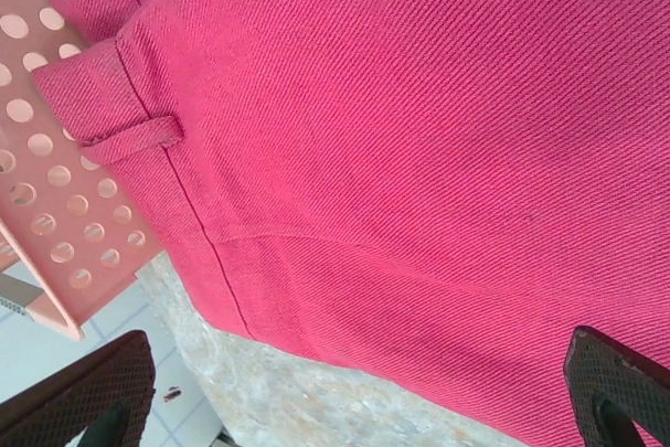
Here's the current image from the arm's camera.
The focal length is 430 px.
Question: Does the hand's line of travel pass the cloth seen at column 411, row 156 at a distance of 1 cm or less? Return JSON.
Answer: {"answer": false}

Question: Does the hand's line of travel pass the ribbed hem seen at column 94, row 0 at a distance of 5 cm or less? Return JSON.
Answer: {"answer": false}

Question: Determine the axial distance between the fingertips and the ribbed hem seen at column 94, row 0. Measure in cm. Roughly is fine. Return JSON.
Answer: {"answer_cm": 12}

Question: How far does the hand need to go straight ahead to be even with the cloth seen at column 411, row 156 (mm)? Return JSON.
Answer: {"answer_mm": 67}

